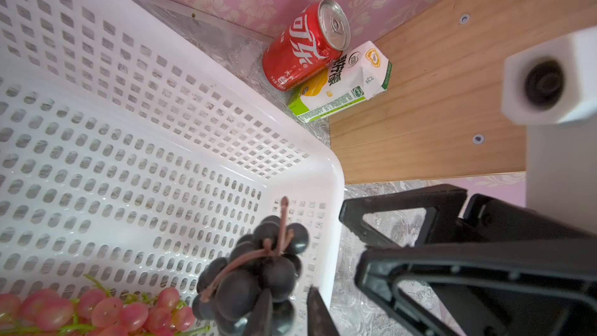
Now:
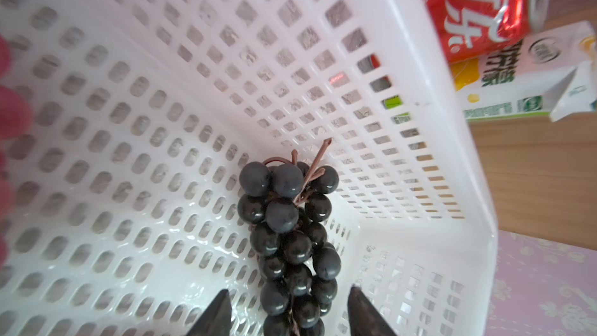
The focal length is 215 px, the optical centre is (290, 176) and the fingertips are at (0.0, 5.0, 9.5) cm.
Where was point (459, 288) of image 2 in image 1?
[324, 206]
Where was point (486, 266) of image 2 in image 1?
[337, 190]
